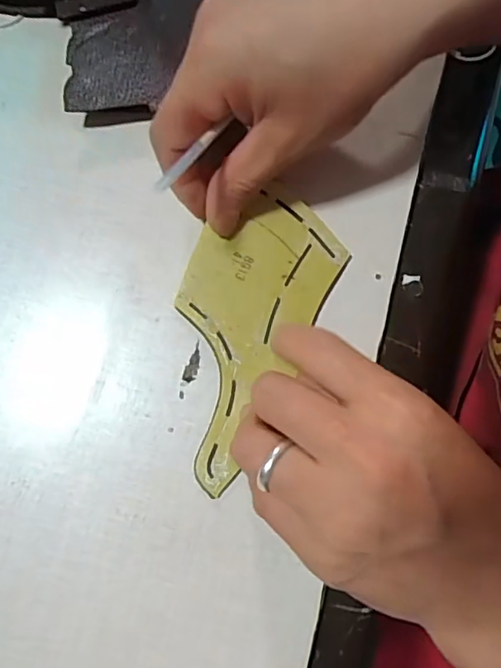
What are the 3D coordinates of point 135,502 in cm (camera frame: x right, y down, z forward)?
(-5.4, 7.9, 25.1)

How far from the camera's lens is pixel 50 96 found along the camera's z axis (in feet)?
0.951

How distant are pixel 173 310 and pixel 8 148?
0.412 feet

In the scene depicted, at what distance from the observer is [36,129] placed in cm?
28.6

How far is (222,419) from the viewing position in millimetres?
256

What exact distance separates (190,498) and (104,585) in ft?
0.177

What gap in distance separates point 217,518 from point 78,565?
0.220 feet

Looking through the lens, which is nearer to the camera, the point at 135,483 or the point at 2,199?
the point at 135,483

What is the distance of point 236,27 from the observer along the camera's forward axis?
201 millimetres

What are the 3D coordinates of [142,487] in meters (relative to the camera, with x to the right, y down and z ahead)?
(-0.051, 0.072, 0.252)

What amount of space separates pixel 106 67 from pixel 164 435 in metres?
0.186

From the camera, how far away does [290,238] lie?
268 mm

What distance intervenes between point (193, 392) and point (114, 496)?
6.1cm

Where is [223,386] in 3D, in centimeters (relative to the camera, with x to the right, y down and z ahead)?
(-1.3, 2.5, 25.9)

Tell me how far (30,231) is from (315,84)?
0.161 meters

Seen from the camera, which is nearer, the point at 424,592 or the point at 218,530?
the point at 424,592

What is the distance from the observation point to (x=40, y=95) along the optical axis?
290 mm

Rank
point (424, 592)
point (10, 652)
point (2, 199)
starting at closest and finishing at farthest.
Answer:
point (424, 592), point (10, 652), point (2, 199)

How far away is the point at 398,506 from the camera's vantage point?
17.9cm

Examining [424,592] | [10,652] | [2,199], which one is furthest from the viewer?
[2,199]

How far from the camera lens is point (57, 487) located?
0.252 meters

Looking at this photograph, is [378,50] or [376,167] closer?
[378,50]

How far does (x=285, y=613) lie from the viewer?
24.1 cm
